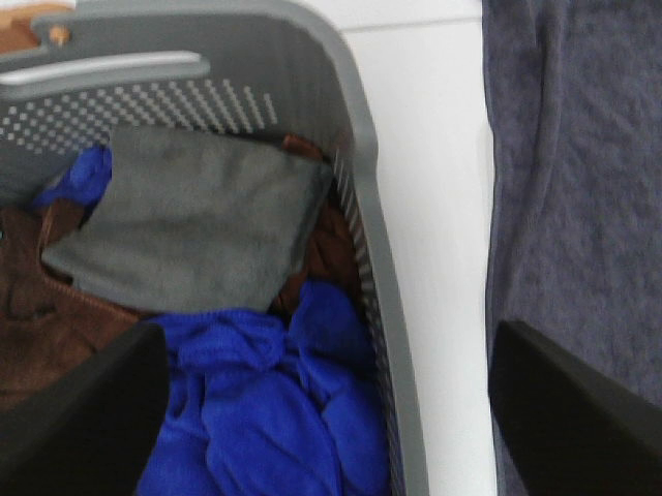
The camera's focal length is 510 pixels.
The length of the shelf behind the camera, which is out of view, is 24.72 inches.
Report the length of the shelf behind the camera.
The shelf behind the camera is 24.72 inches long.
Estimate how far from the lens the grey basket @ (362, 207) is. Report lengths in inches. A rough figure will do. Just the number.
10
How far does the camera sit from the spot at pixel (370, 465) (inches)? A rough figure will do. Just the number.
12
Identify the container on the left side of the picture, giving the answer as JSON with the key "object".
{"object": "grey plastic basket"}
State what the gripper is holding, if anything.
Nothing, as far as can be seen
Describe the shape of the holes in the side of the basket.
The holes are narrow, elongated slots arranged in rows.
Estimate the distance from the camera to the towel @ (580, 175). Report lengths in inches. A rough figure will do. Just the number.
16
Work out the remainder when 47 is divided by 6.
The remainder when 47 is divided by 6 is 5.
